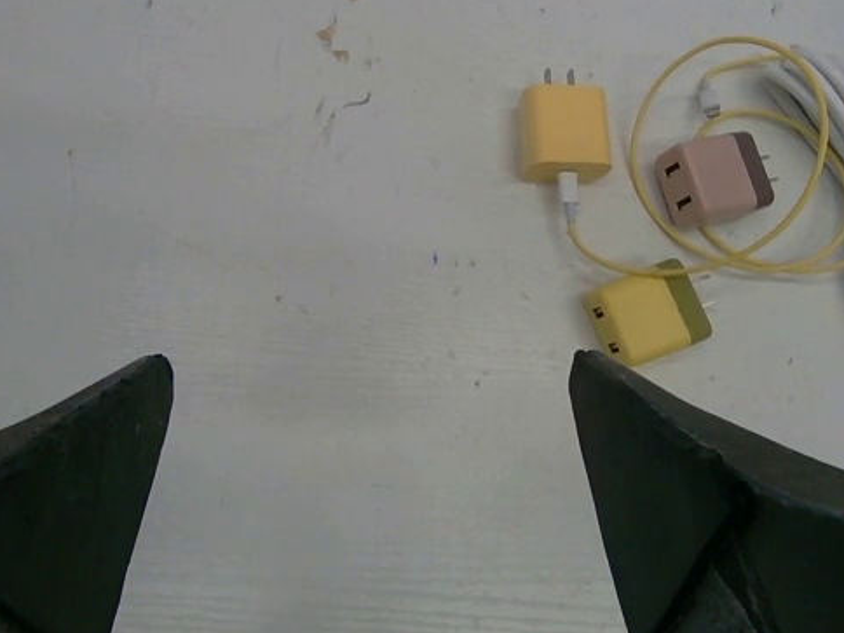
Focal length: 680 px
Tap the orange charger near column 565, row 135 on its right side, camera view. Does the orange charger near column 565, row 135 end up closer or farther, relative to the brown-pink charger near column 717, row 178? farther
Suppose the robot is aiming for the orange charger near column 565, row 135 but is positioned above the brown-pink charger near column 717, row 178 by mistake. To fix this, should it move right or left? left
Pushing it toward the image centre, which direction does the yellow charger near column 649, row 313 go: right or left? left
